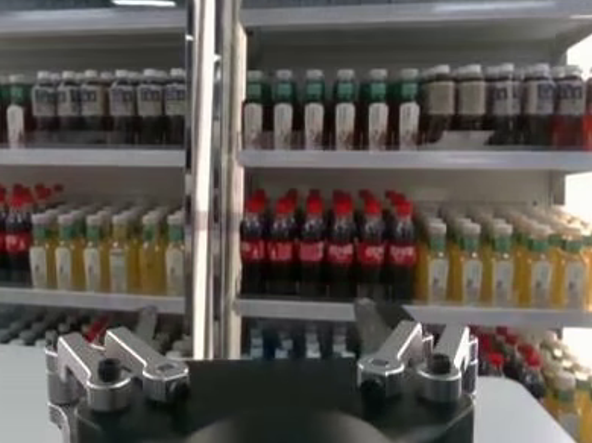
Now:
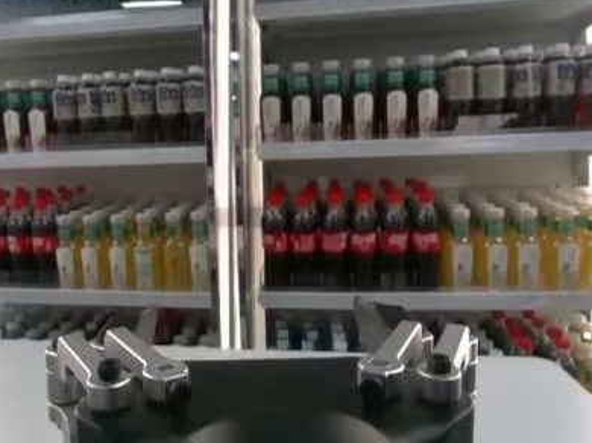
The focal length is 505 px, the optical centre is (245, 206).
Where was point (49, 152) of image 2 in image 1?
[26, 149]
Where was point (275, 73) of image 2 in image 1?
[259, 79]
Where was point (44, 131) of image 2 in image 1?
[22, 127]
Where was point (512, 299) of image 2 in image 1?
[486, 315]
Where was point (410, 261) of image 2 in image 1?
[386, 274]
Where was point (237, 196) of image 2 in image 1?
[216, 199]
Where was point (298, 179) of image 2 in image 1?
[278, 187]
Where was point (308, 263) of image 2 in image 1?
[285, 271]
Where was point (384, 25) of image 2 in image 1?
[369, 36]
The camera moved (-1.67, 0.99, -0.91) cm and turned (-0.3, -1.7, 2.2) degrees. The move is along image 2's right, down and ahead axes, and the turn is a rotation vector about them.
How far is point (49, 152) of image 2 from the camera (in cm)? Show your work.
In image 1: (26, 149)
Lens distortion: small
Without the rotation = (26, 149) rotated by (0.3, 1.7, -2.2) degrees = (41, 155)
Shift in x = 41 - 49 = -8 px, too small to triangulate
Depth by eye ≈ 129.2 cm
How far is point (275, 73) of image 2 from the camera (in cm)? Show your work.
In image 1: (259, 79)
Lens distortion: small
Without the rotation = (259, 79) rotated by (0.3, 1.7, -2.2) degrees = (269, 75)
Shift in x = 269 - 275 = -6 px, too small to triangulate
Depth by eye ≈ 121.5 cm
